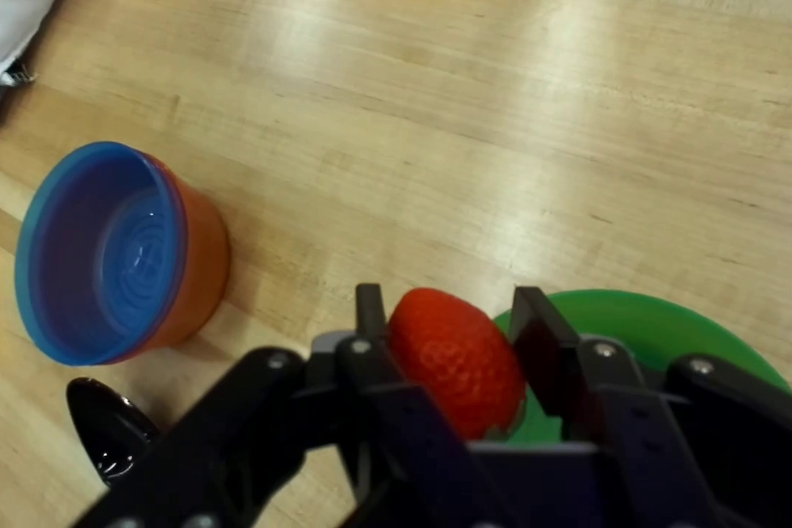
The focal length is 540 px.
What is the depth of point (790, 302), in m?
0.199
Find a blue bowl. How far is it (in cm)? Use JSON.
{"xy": [138, 265], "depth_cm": 32.5}
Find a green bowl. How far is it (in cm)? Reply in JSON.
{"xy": [656, 314], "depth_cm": 18.2}
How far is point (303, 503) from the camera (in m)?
0.274
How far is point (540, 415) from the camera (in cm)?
22.3
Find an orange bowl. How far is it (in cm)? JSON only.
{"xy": [208, 270], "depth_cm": 29.0}
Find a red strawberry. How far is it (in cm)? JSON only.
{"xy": [457, 360], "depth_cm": 14.5}
